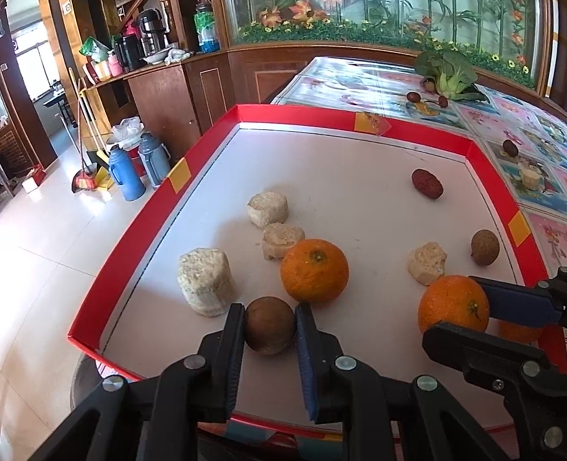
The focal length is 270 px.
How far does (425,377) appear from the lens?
0.214 feet

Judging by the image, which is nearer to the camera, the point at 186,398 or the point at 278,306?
the point at 186,398

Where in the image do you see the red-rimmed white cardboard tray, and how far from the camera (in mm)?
(148, 214), 155 mm

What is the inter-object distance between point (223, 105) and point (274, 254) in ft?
4.85

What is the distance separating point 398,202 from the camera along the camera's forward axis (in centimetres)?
19.0

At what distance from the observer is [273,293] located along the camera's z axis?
0.14 metres

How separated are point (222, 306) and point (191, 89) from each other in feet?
4.74

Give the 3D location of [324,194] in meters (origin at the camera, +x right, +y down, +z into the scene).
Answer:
(0.030, -0.027, 0.197)

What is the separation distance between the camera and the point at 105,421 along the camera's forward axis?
0.04 m

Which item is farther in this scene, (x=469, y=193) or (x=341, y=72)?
(x=341, y=72)

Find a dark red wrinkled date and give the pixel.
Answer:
(426, 184)

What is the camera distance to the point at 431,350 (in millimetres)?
90

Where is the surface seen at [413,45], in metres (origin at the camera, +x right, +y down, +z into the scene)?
(0.662, -0.929, 0.994)

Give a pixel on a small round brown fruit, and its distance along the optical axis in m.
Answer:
(269,324), 0.103 m

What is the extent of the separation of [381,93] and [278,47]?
3.312 feet

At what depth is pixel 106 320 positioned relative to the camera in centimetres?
11.8

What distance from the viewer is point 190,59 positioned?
1.12 m

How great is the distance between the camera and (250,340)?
0.10 metres

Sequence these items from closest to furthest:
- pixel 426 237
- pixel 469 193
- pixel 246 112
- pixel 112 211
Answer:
pixel 426 237
pixel 469 193
pixel 246 112
pixel 112 211

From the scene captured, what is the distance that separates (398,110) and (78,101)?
201.2 centimetres
